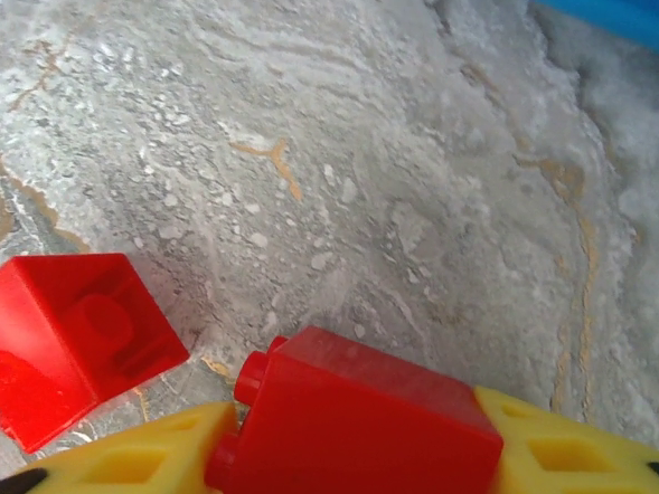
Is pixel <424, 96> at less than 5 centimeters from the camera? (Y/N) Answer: N
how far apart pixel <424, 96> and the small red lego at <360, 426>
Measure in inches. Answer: 3 inches
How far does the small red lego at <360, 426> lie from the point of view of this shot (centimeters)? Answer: 7 centimeters
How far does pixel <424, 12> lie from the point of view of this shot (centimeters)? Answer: 10 centimeters
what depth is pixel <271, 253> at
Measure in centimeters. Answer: 10 centimeters
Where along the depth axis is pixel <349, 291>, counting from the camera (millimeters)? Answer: 100 millimeters
